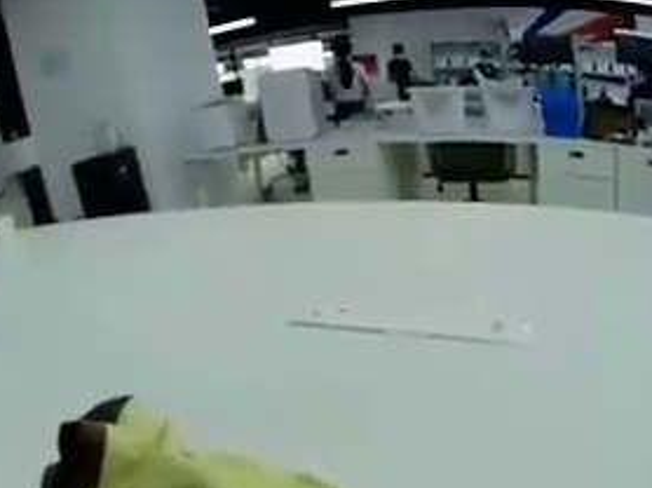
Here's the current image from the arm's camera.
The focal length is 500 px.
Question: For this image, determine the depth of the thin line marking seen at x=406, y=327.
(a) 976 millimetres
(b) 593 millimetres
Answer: b

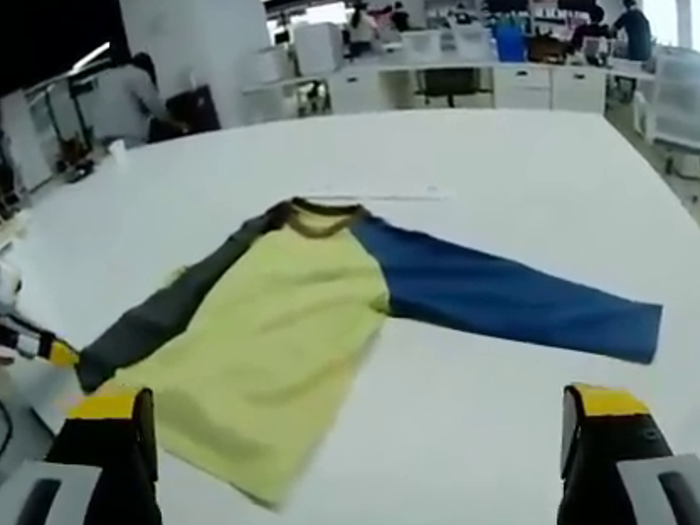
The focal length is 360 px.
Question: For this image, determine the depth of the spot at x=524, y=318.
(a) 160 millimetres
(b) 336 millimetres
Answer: b

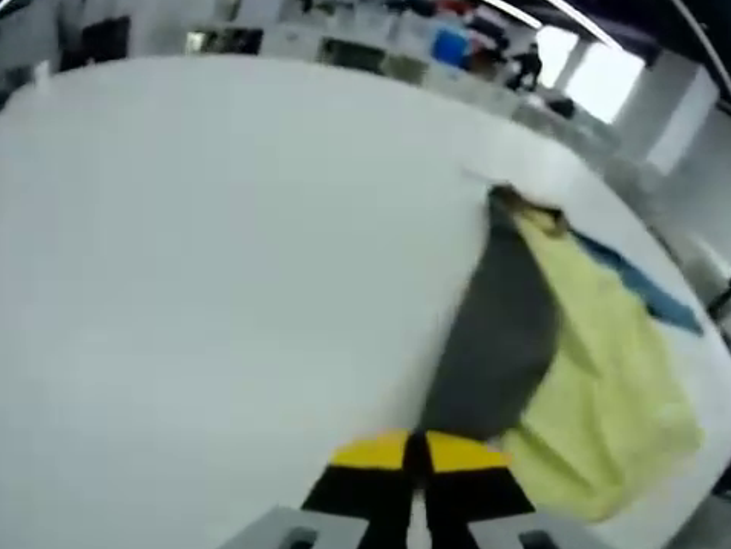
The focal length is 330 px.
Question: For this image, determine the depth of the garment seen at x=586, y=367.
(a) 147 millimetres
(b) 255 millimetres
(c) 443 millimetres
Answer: b

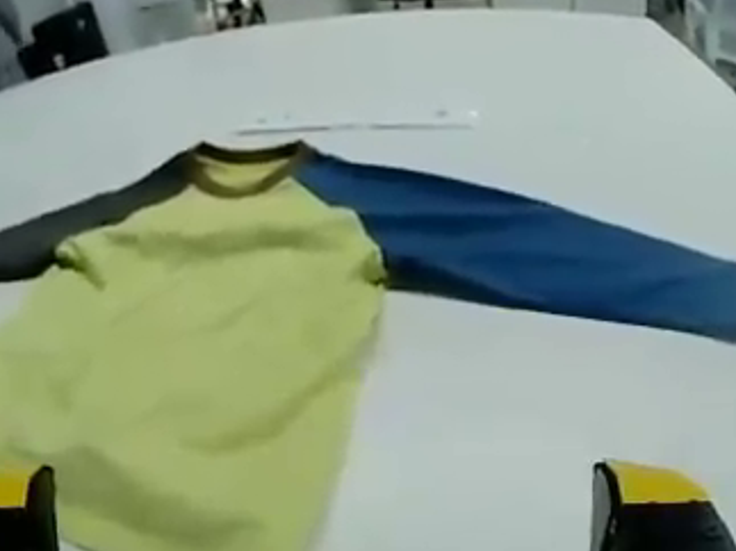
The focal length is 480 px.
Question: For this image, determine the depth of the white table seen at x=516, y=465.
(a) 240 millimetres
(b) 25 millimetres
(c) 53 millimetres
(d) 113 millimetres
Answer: a

